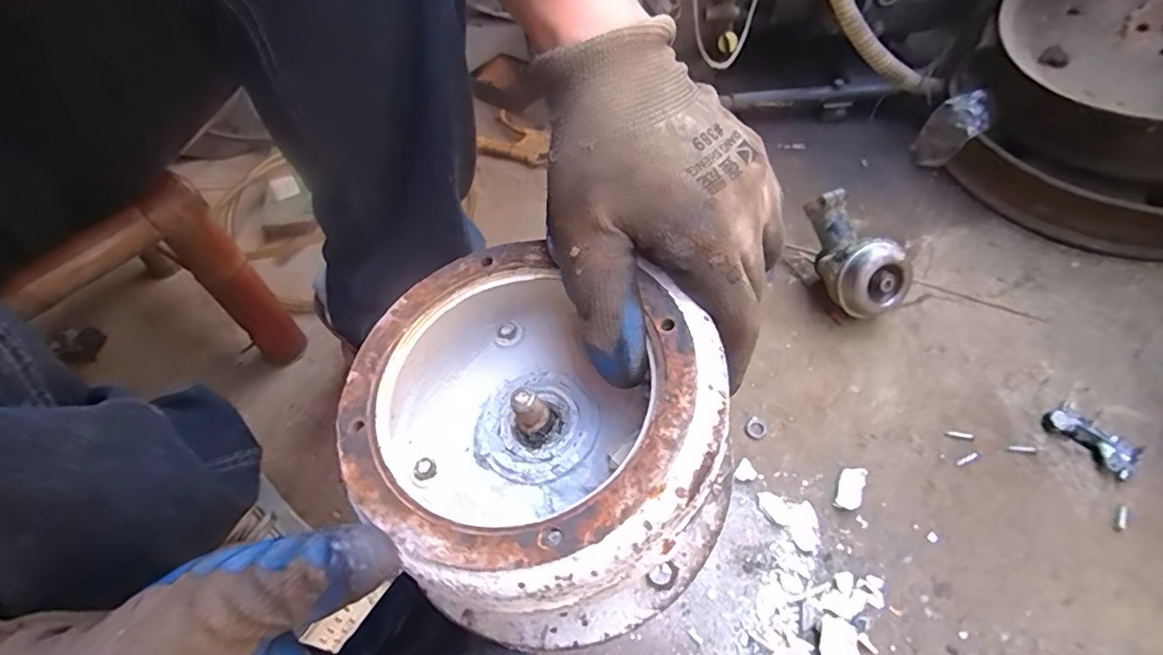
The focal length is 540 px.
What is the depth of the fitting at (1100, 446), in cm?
45.0
